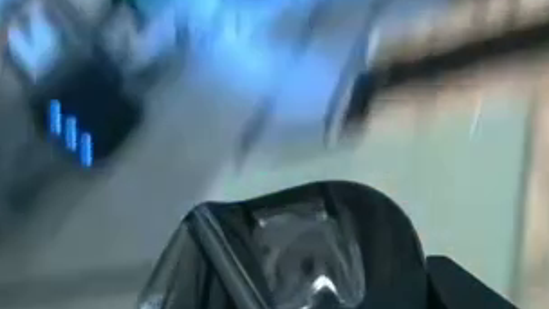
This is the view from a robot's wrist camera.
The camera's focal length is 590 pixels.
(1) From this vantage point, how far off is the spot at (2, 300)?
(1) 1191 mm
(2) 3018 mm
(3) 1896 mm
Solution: 2
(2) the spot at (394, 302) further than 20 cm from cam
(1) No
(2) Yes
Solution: 1
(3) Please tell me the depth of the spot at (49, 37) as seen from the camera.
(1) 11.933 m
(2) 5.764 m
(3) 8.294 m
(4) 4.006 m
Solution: 4
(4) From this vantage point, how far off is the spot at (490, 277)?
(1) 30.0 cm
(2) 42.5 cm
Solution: 2
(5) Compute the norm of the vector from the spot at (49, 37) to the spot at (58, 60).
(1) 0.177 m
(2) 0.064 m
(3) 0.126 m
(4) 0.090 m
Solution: 1
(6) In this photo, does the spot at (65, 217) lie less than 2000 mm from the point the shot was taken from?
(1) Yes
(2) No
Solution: 2
